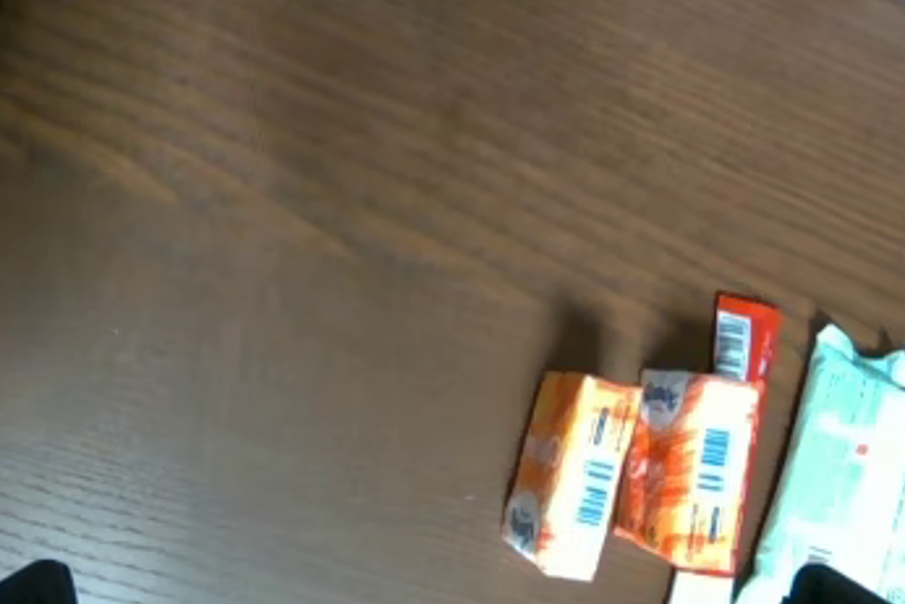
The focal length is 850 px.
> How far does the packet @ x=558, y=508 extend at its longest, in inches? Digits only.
2.9
